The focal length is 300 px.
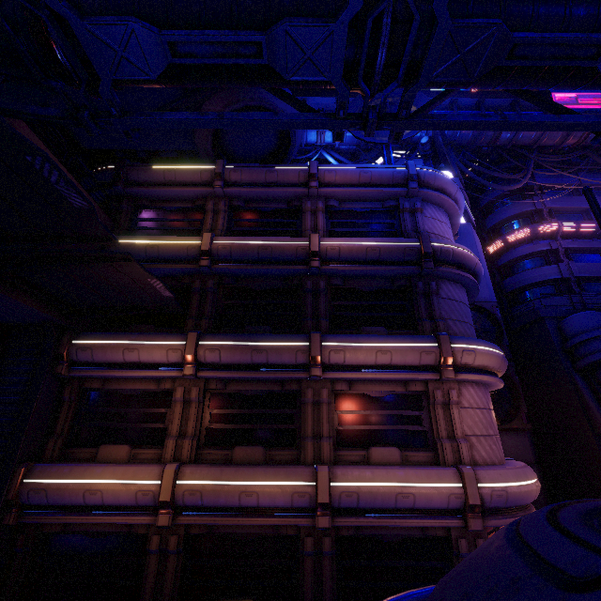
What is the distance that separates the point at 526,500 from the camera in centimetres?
1025

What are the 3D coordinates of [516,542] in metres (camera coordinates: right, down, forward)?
(1.51, 1.70, 2.11)

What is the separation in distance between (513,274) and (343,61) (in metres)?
32.7

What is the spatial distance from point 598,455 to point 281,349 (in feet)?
61.4

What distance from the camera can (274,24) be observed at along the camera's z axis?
166 inches

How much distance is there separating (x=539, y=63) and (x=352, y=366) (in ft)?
31.7

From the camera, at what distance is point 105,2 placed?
14.8ft

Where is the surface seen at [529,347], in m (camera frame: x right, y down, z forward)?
(16.23, 3.37, 21.33)

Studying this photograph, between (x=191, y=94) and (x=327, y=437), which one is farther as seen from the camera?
(x=327, y=437)

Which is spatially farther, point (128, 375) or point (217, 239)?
point (217, 239)

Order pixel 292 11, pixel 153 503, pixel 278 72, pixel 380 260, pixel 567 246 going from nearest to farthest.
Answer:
pixel 292 11, pixel 278 72, pixel 153 503, pixel 380 260, pixel 567 246

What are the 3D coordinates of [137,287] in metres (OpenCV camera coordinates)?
(-5.46, -0.43, 10.08)

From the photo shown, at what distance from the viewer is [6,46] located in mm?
4742

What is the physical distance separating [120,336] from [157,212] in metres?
7.26

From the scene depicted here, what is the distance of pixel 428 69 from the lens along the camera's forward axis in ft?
15.0

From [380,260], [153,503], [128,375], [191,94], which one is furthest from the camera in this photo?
[380,260]

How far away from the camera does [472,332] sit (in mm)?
13820

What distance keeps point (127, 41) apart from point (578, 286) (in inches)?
1375

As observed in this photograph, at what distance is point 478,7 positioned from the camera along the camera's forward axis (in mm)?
4508

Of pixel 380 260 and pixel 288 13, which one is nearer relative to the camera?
pixel 288 13

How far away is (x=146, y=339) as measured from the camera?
38.7 feet

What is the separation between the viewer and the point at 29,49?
4.78 metres

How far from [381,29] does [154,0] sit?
3430 mm
